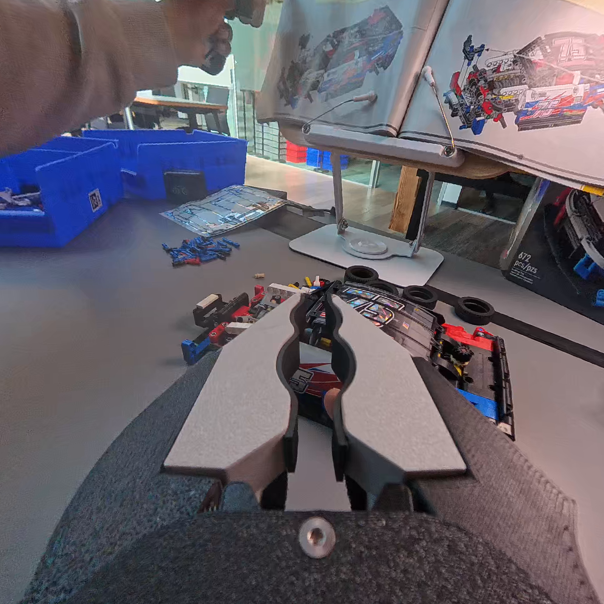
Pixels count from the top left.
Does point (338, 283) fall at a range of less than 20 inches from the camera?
Yep.
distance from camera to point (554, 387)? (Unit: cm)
Depth: 26.4 centimeters.
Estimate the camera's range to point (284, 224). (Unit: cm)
Roughly 60.1 centimeters from the viewpoint.
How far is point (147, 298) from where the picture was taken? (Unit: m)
About 0.354 meters.
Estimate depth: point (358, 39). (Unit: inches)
Its depth is about 15.5 inches.
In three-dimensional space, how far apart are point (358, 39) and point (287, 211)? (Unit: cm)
The distance is about 31.7 centimeters.
